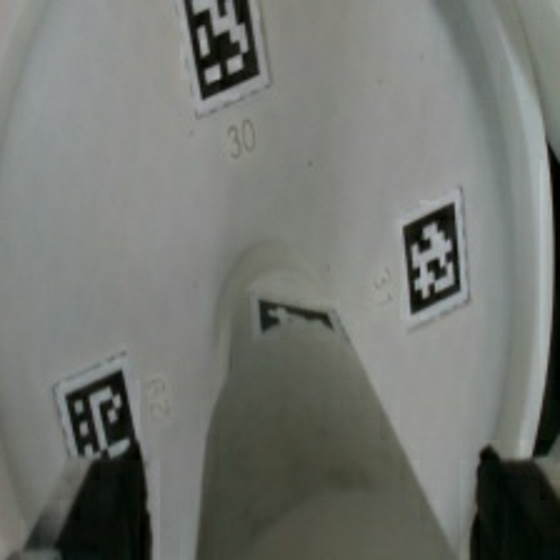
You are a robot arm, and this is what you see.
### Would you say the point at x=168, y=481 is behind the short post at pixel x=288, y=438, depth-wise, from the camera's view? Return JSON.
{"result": true}

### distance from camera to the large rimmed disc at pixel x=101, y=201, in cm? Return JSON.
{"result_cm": 13.1}

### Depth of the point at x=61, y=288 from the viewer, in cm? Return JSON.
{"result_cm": 13.3}

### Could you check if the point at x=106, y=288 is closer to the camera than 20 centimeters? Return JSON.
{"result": true}

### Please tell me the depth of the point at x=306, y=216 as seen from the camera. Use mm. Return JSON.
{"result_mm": 140}

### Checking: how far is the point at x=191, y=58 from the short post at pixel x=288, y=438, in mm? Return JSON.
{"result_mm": 92}

